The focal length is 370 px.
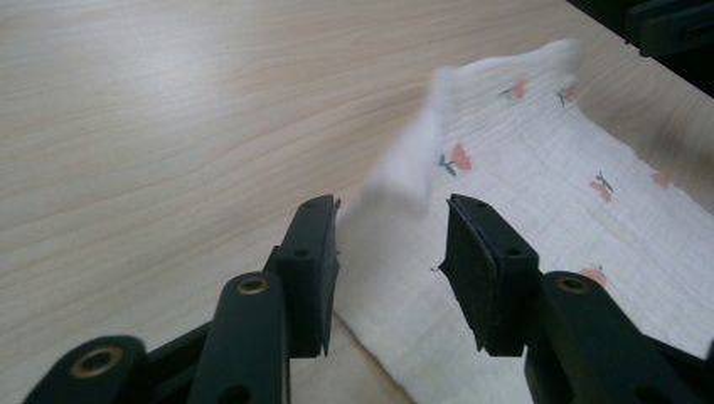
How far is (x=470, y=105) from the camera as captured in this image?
0.252 m

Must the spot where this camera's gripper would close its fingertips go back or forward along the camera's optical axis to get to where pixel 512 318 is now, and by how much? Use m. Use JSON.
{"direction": "back", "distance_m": 0.037}

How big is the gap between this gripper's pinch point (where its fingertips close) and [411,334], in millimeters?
60

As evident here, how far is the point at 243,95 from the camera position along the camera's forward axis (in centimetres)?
20.3

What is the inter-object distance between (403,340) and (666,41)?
0.255 meters

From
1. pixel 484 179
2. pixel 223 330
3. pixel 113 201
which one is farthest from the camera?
pixel 484 179

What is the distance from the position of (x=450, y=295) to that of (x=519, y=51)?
279 millimetres

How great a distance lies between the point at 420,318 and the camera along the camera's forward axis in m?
0.153

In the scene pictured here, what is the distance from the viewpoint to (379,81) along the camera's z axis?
0.248 m

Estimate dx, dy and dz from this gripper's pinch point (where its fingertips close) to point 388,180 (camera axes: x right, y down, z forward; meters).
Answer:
(0.007, -0.017, 0.080)

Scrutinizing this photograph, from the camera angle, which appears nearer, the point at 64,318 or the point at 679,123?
the point at 64,318

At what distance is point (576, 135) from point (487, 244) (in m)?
0.253

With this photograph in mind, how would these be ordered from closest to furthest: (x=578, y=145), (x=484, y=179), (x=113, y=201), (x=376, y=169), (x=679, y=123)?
(x=113, y=201) < (x=376, y=169) < (x=484, y=179) < (x=578, y=145) < (x=679, y=123)

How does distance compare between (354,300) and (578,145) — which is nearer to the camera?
(354,300)

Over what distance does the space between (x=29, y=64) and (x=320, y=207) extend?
0.179m

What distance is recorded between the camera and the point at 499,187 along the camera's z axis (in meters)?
0.217

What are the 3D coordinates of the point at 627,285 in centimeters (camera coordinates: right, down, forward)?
(14.9, 4.6, 19.8)

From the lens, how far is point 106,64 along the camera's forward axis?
0.188m

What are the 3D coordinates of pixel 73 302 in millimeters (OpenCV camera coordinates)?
(-95, 34, 122)

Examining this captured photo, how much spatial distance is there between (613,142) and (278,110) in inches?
10.37

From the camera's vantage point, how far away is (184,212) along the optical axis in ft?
0.498

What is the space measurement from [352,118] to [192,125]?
3.47 inches

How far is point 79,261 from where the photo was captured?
0.130 metres

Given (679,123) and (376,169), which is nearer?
(376,169)

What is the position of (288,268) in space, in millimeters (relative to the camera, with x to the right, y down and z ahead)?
(-13, 13, 73)

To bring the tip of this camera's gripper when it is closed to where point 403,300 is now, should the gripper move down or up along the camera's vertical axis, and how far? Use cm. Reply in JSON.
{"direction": "down", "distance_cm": 3.6}

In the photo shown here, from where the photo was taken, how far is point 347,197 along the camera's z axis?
0.593 ft
